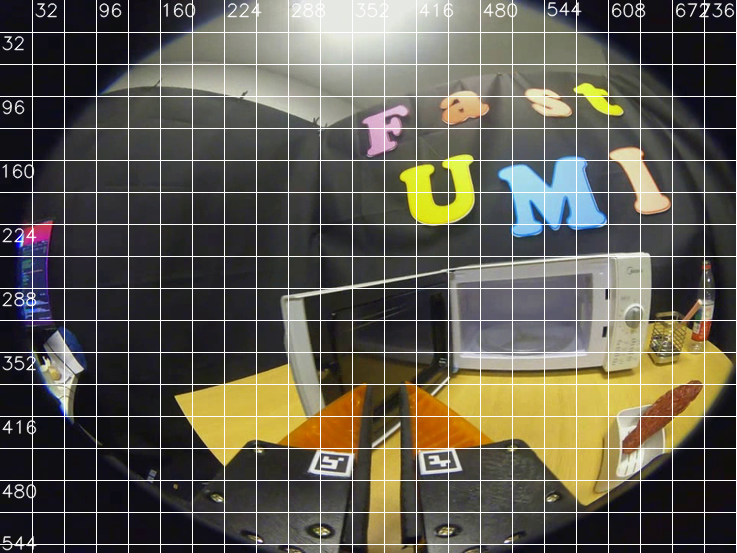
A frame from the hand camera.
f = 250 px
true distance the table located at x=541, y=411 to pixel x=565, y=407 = 40 millimeters
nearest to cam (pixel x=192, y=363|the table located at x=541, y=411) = the table located at x=541, y=411
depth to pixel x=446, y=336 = 411 millimeters
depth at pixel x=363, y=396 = 125 millimeters
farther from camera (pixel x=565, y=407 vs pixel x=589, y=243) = pixel x=589, y=243
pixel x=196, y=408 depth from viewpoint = 388 millimeters
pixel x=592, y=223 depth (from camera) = 530 millimeters
